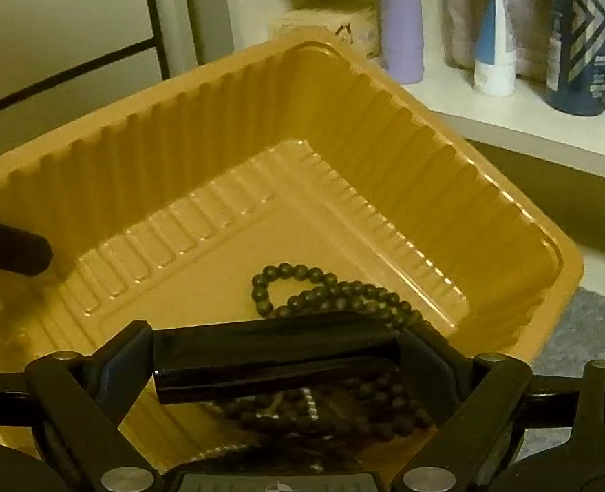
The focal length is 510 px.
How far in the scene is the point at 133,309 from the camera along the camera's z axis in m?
0.233

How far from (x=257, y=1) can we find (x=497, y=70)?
0.187m

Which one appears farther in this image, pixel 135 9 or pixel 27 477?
pixel 135 9

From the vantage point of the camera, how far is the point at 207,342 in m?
0.132

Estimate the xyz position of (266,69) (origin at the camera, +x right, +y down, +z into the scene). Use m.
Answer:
(-0.019, -0.097, 0.272)

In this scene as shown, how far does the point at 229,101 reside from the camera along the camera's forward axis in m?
0.263

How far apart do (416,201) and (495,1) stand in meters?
0.128

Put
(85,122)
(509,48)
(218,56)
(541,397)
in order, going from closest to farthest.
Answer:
(541,397) < (85,122) < (509,48) < (218,56)

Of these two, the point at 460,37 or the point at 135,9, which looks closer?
the point at 460,37

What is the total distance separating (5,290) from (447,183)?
0.233 metres

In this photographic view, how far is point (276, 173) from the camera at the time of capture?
0.993 ft

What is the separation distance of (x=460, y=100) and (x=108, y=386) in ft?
0.896

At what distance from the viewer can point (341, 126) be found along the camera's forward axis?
0.990 feet

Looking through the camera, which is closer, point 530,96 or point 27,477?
point 27,477

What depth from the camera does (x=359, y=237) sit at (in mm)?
296

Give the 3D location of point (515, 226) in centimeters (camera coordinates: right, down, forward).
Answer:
(11.5, -0.9, 26.1)

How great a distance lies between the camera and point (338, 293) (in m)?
0.265

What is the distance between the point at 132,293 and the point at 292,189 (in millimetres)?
113

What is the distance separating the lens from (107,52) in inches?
18.05

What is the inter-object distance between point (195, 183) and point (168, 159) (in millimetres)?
29

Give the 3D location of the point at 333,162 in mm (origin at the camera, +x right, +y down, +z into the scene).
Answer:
(19, -51, 314)

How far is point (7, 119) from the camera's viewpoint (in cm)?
40.5

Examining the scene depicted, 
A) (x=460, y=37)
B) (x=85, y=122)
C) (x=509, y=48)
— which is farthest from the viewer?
(x=460, y=37)
